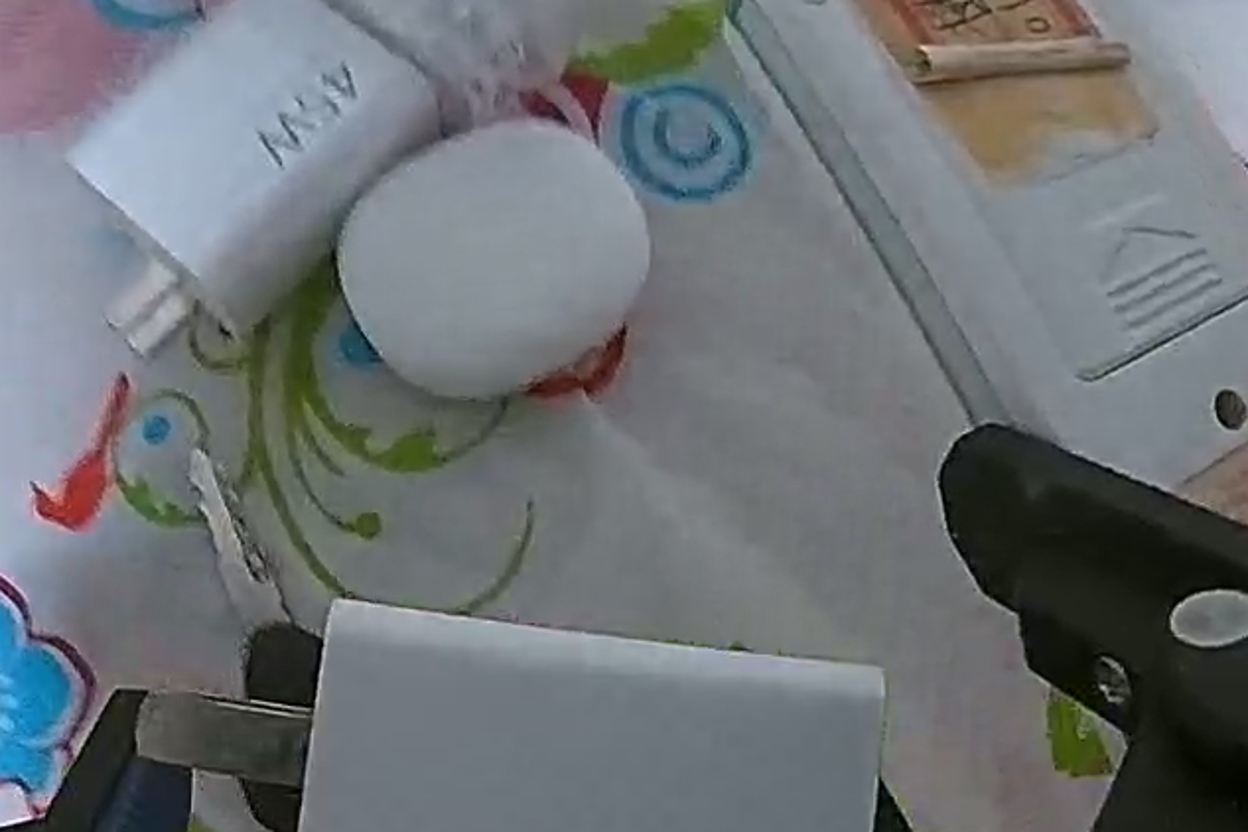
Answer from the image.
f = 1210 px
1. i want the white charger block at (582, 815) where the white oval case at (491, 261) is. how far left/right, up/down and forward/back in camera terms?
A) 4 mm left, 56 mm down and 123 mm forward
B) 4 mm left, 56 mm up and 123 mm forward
B
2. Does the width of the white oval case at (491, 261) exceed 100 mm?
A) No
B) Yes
A
